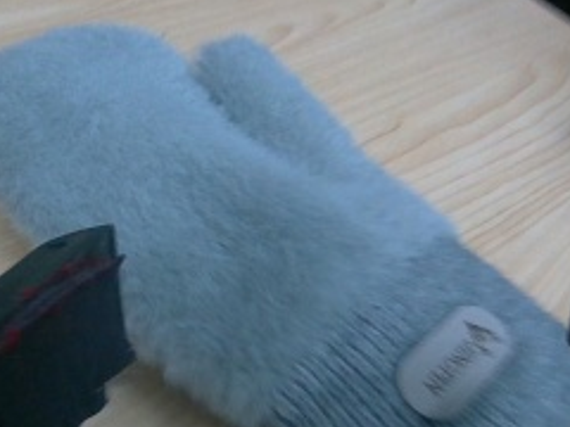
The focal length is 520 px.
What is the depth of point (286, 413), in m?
0.116
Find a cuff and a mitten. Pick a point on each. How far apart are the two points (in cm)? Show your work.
Cuff: pixel (371, 371), depth ≈ 11.5 cm
Mitten: pixel (248, 224), depth ≈ 13.8 cm
Difference across the image ≈ 4.5 cm
Depth difference = 13.8 - 11.5 = 2.3 cm
Straight-line distance = √(difference across the image² + depth difference²) = √(4.5² + 2.3²) = 5.1 cm
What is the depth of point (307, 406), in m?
0.115
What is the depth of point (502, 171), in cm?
26.5
